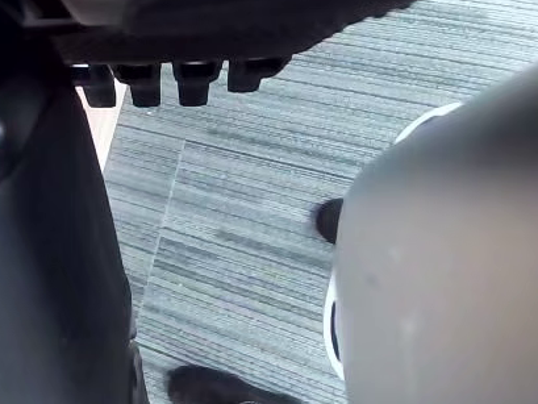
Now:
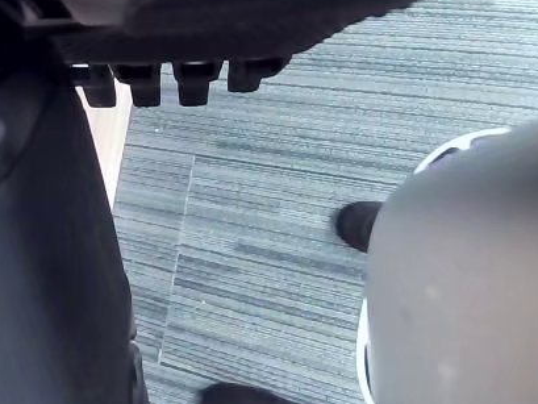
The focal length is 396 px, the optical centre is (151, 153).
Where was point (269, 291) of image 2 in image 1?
[245, 279]
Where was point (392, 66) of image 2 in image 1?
[384, 69]
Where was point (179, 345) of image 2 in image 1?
[152, 325]
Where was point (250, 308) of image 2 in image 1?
[225, 294]
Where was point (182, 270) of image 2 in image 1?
[162, 252]
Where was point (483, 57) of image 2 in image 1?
[472, 68]
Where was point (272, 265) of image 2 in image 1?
[251, 253]
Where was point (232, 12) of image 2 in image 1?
on the gripper
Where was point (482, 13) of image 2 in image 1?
[475, 25]
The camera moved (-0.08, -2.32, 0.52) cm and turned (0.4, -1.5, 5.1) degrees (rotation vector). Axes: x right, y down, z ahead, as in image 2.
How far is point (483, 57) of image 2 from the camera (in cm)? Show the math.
In image 1: (472, 68)
Lens distortion: small
With the camera's turn undone = (472, 68) rotated by (-0.4, 1.5, -5.1) degrees = (480, 40)
Disparity in y = 40 - 57 = -17 px
Pixels from centre = 40 - 153 = -113 px
Depth = (focal length * move down - pixels from centre * move ahead) / disparity = (396 * (-2.32) - (-113) * 0.52) / (-17) = (-918.72 - (-58.76)) / (-17) = -859.96 / (-17) = 50.6 cm
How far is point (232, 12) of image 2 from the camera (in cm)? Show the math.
In image 1: it moves with the camera, so can't triangulate
Estimated depth: about 5.3 cm
